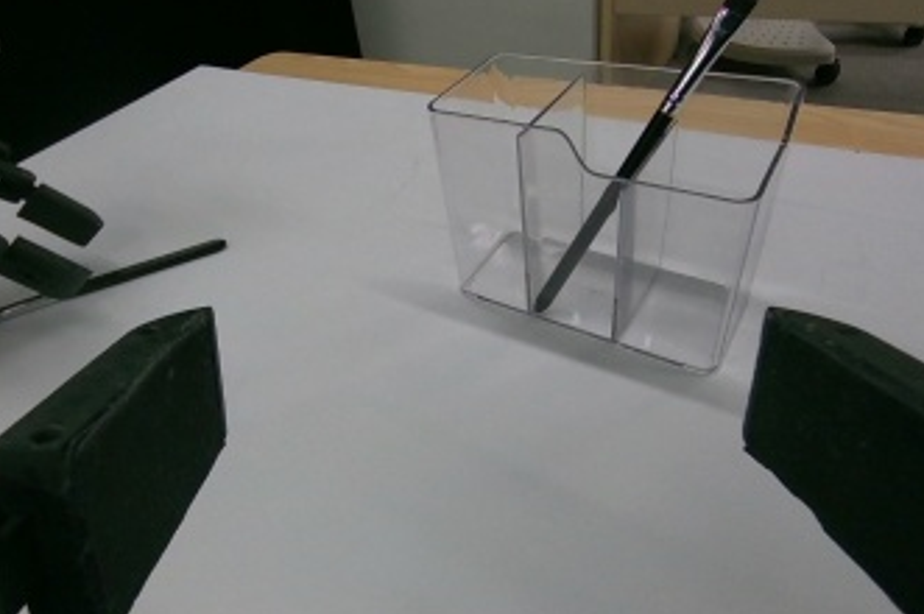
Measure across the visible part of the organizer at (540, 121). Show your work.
True size ≈ 11.3 cm
Edges: (556, 321), (625, 65)
Size in the image = sqrt((625 - 556)^2 + (321 - 65)^2) = 265 px
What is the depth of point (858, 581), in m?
0.183
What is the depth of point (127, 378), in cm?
7.0
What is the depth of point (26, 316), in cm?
35.4
